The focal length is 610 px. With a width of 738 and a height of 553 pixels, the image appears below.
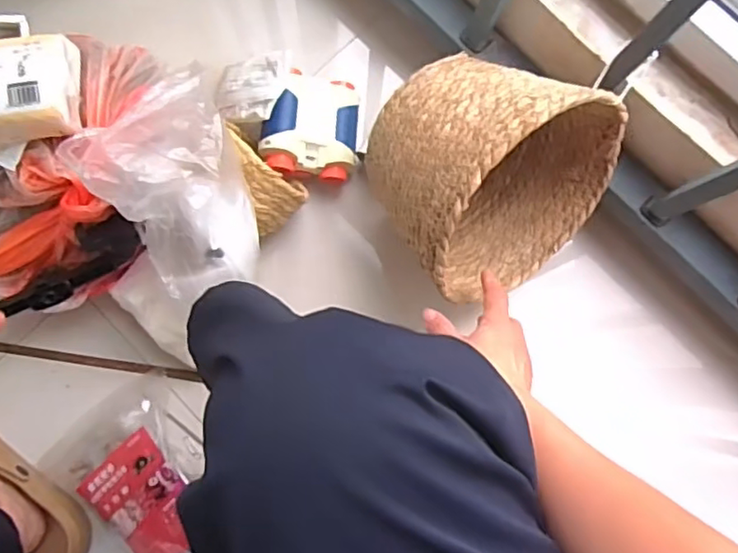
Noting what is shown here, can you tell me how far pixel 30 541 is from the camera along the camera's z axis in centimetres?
59.9

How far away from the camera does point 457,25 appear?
2.131 feet

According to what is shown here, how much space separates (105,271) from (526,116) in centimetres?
45.0

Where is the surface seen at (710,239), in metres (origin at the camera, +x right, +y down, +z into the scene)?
(0.341, -0.037, 0.629)

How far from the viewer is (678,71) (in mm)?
573

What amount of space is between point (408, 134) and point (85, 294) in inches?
14.42

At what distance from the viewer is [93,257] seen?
23.74 inches

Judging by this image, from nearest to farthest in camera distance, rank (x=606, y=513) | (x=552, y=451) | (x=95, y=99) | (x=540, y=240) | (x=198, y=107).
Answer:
(x=606, y=513), (x=552, y=451), (x=198, y=107), (x=95, y=99), (x=540, y=240)

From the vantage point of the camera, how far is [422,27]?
0.681 m

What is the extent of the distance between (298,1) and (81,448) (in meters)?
0.905

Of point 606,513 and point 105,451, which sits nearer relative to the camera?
point 606,513

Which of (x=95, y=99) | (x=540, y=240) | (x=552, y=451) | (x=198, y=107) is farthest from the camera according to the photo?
(x=540, y=240)

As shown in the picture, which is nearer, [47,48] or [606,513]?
[606,513]

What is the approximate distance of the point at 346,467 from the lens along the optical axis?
0.261 m

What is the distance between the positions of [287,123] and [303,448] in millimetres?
463

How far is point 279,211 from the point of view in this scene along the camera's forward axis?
0.625 metres

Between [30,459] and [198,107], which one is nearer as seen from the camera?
[198,107]

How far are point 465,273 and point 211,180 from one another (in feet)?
0.894

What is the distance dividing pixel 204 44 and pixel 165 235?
0.516m

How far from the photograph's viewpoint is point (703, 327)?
705 mm

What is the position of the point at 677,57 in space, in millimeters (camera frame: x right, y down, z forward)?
(282, -201, 571)

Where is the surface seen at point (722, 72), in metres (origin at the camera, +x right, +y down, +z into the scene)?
(0.313, -0.181, 0.555)

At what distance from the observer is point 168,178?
1.582 feet
